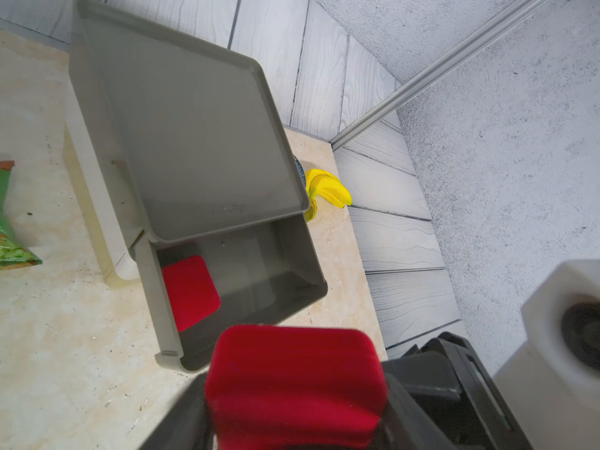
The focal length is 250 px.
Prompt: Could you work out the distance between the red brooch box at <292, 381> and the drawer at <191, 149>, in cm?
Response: roughly 22.3 centimetres

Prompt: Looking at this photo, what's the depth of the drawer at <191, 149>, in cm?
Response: roughly 23.8 centimetres

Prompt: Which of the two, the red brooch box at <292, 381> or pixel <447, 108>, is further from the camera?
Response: pixel <447, 108>

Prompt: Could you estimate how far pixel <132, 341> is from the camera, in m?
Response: roughly 0.322 metres

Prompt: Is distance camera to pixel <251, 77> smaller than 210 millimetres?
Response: nope

